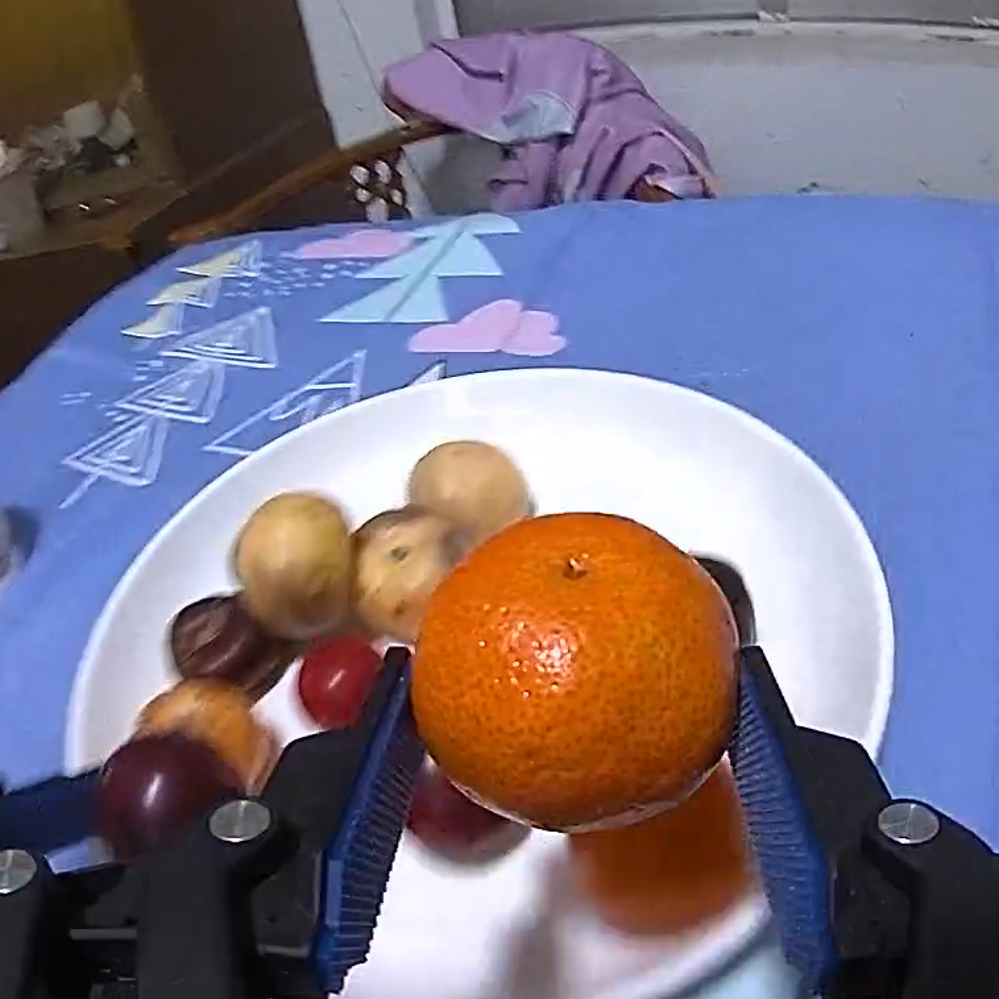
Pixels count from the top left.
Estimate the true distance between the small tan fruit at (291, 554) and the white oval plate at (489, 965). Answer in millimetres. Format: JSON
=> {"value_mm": 131}
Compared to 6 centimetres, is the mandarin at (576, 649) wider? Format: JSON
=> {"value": false}
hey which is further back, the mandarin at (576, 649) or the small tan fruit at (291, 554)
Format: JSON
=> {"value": "small tan fruit"}
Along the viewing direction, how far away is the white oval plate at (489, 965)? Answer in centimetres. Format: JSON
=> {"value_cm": 17.2}
